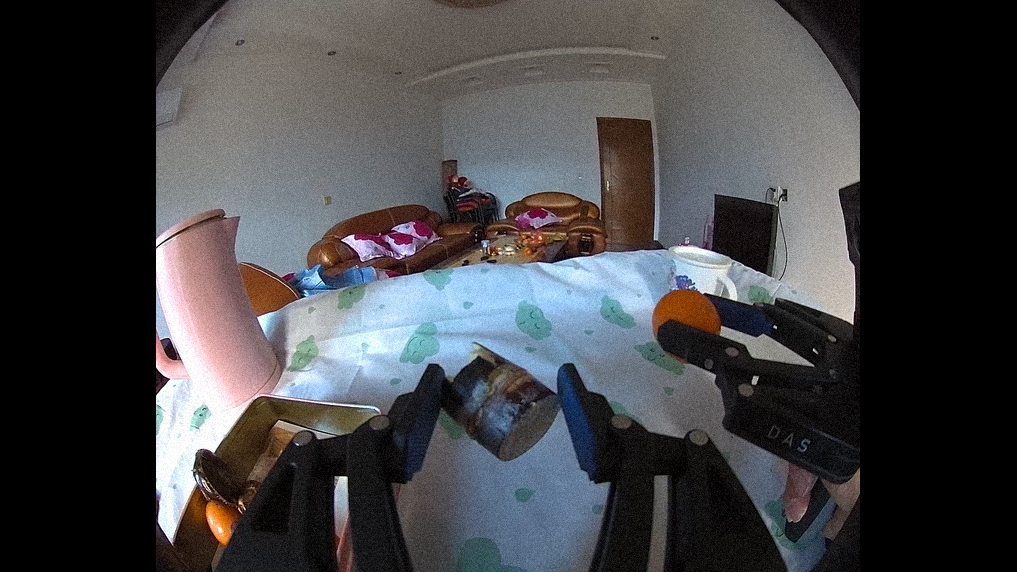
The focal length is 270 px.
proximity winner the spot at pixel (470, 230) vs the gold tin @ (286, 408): the gold tin @ (286, 408)
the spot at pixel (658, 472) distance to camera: 0.06 metres
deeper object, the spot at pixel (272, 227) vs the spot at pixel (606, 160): the spot at pixel (606, 160)
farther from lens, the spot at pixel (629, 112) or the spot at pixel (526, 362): the spot at pixel (629, 112)
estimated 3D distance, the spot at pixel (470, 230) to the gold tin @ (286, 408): 3.35 metres
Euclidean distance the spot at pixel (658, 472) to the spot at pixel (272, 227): 2.73 metres
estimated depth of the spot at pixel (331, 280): 1.19 metres
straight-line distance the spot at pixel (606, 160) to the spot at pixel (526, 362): 4.25 metres
